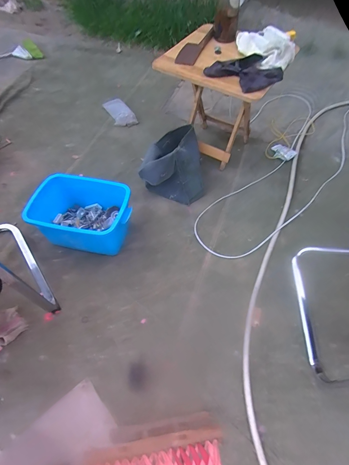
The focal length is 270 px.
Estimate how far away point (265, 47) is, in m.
1.068
